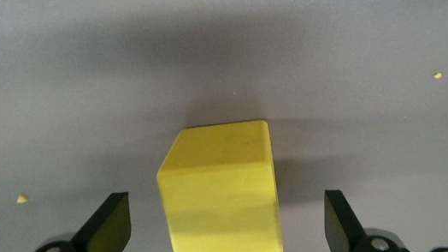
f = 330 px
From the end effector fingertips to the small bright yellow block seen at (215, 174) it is 29 mm.
